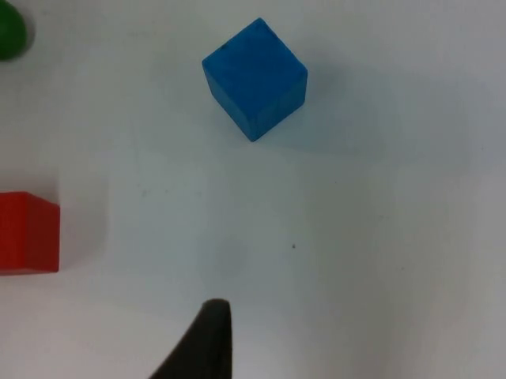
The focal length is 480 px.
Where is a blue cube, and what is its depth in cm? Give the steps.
Position in the image: (254, 78)
Opposite edges: (227, 40), (286, 117)
Size in the image = √((286 - 227)² + (117 - 40)²) = 97 px
Actual size ≈ 6.7 cm
Depth = focal length · actual size / size in the image = 480 · 6.7 / 97 = 33.2 cm
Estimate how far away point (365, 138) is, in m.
0.347
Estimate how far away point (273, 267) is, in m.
0.330
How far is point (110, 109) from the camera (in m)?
0.362
